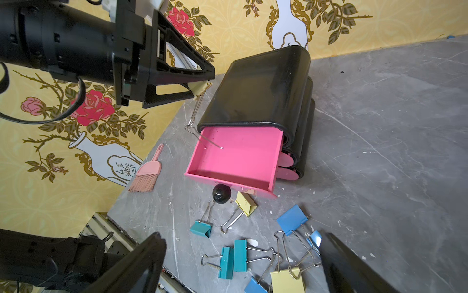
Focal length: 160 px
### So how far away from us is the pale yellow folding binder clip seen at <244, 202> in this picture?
37.2 cm

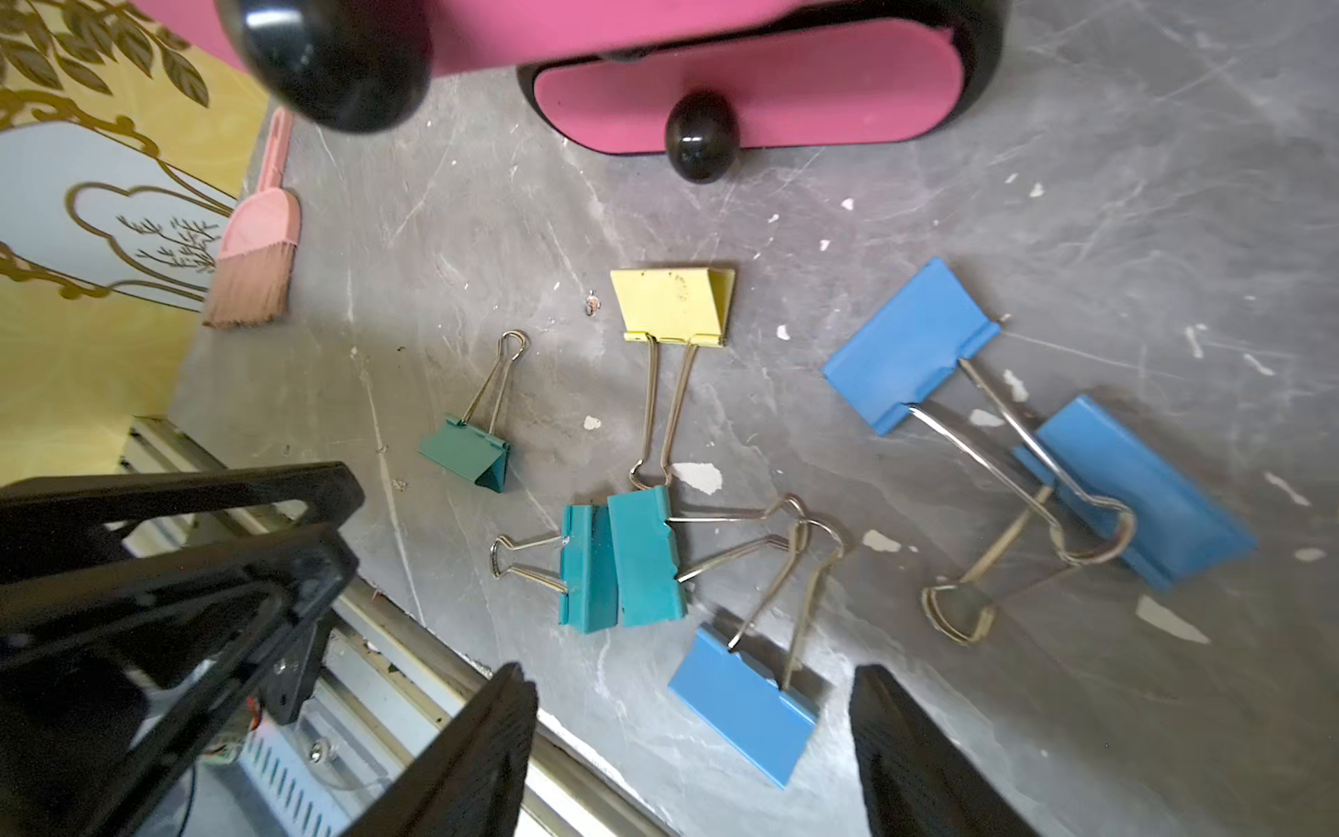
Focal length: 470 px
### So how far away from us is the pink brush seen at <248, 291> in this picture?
40.3 cm

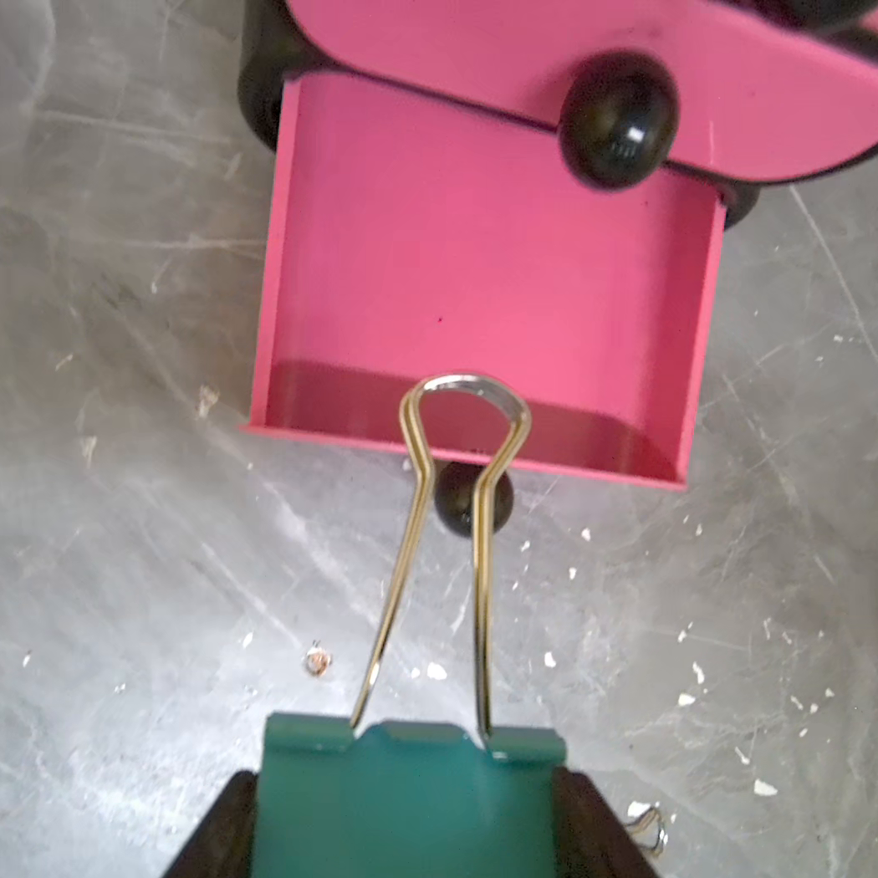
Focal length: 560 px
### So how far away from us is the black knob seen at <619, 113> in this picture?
14.2 cm

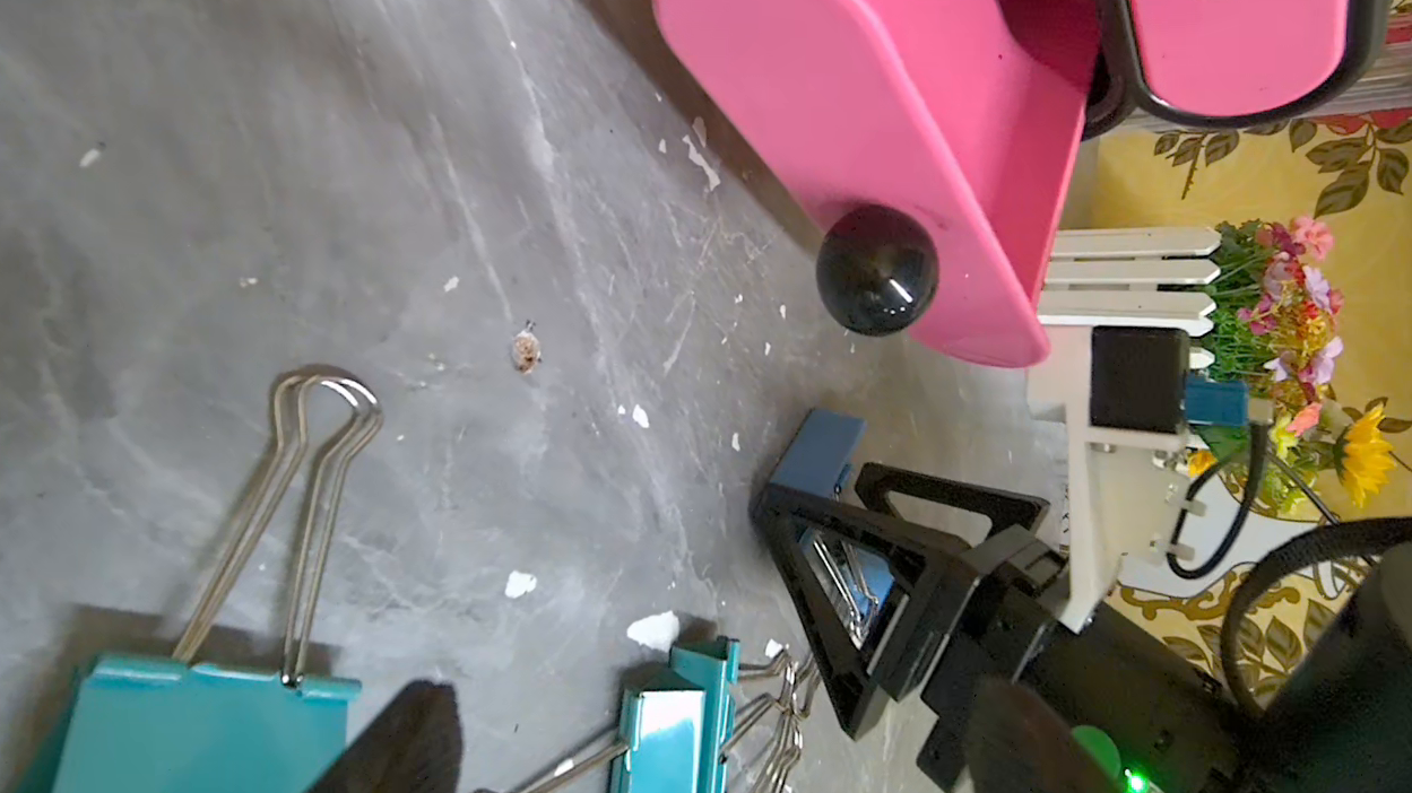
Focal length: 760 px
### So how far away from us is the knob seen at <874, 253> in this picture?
18.1 cm

